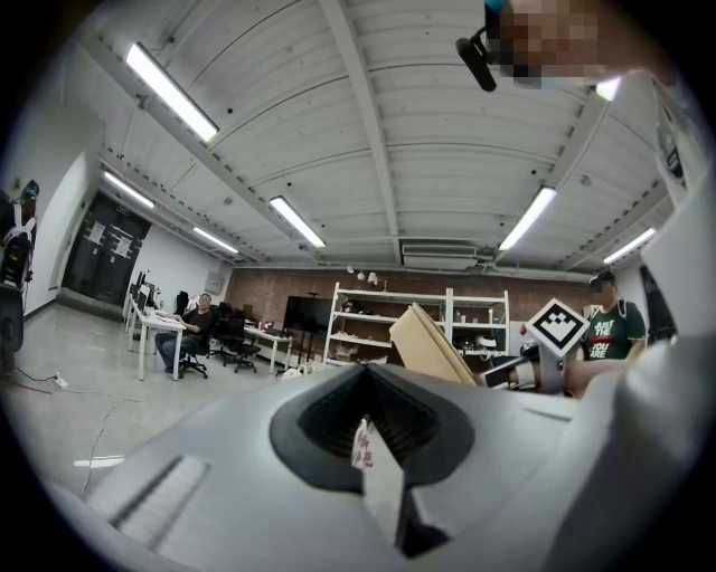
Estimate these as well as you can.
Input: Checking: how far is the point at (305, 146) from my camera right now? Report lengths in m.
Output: 1.482 m
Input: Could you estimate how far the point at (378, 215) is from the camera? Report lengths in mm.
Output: 2486 mm
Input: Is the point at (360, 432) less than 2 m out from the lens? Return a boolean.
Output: true
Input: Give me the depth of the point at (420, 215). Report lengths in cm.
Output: 233.8 cm
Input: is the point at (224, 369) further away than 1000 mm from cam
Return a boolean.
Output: true
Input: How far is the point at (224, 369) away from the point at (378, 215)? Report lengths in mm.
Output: 3800 mm
